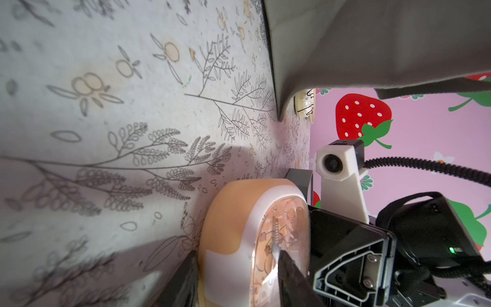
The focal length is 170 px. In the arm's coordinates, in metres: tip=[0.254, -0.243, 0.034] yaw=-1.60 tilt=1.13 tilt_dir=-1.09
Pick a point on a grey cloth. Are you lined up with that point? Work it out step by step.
Grey cloth: pixel (386, 44)
Where the gripper would land if it went straight down: (239, 256)
Offset right in the picture ≈ 0.135 m
Offset up in the picture ≈ 0.155 m
Picture right, in the arm's axes = (cos(yaw), sin(yaw)) = (cos(-1.60), sin(-1.60)) = (-0.029, -1.000)
Picture up, in the arm's axes = (-sin(yaw), cos(yaw)) = (1.000, -0.029)
Move = offset right · picture right + offset up · picture up = 0.135 · (-0.029, -1.000) + 0.155 · (1.000, -0.029) = (0.151, -0.139) m
Target = tip + move = (0.254, -0.243) + (0.151, -0.139) = (0.405, -0.382) m
Length of the move = √(0.151² + (-0.139)²) = 0.205 m
Lined up (within 0.02 m)? 0.205 ≥ 0.02, so no
